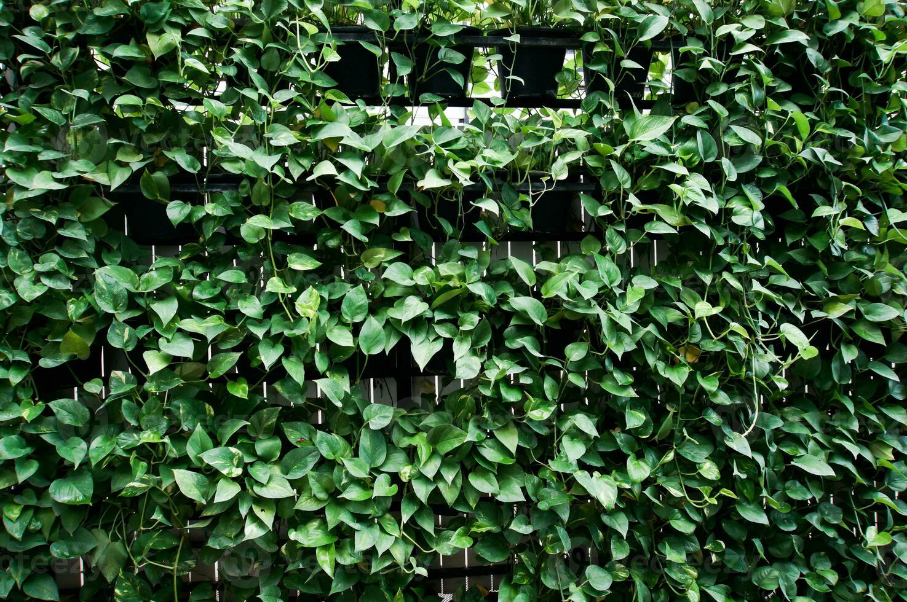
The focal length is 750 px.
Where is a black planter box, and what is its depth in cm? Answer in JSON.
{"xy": [154, 212], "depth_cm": 141.1}
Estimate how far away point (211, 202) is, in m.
1.38
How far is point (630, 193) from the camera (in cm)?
142.3
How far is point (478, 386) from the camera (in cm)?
139.0
